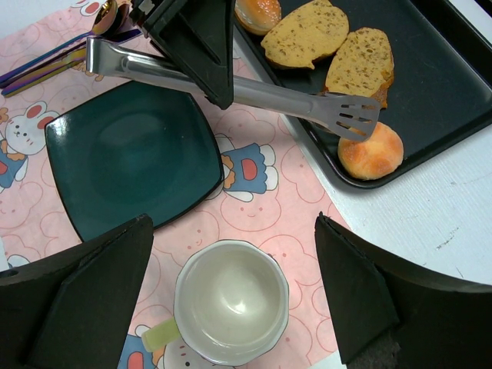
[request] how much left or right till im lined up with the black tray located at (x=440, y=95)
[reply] Right 9.4 in
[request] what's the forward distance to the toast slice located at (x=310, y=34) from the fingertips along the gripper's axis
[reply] 11.6 in
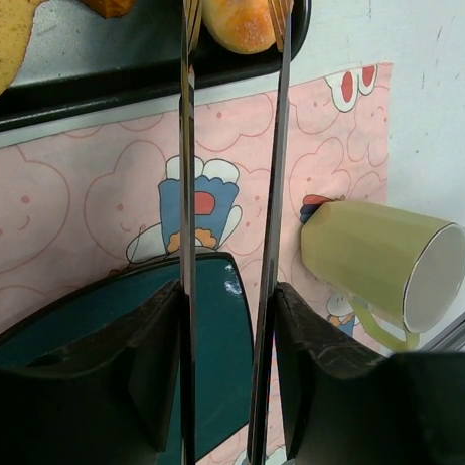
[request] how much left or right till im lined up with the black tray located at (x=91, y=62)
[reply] Left 3.0 in
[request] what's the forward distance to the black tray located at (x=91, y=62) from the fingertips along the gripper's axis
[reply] 4.8 in
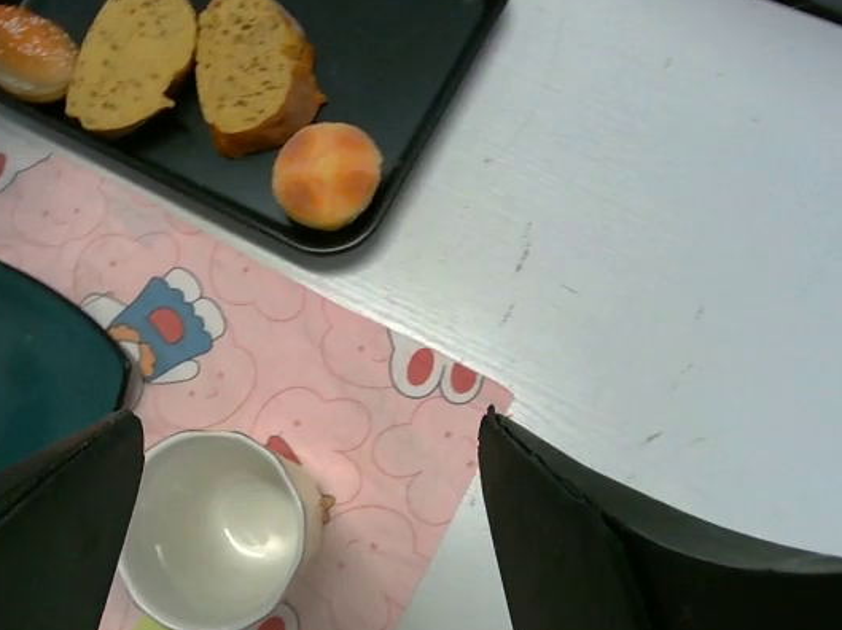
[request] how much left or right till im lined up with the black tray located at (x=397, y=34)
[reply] Right 1.8 in
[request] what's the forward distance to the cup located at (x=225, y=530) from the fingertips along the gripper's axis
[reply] 2.5 in
